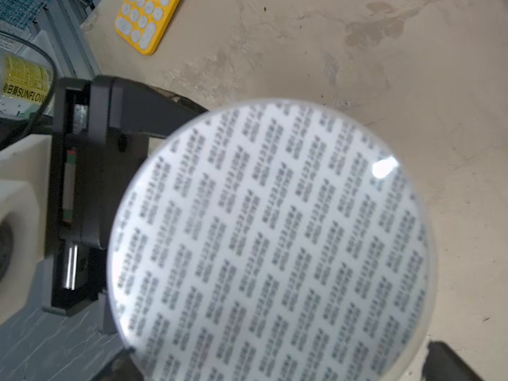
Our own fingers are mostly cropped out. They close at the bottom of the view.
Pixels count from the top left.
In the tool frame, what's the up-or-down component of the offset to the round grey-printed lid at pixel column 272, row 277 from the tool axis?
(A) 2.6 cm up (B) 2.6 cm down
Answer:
(A) 2.6 cm up
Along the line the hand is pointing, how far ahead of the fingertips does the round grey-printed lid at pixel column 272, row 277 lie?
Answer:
0.5 cm
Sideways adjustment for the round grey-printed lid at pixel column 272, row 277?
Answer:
0.4 cm to the left
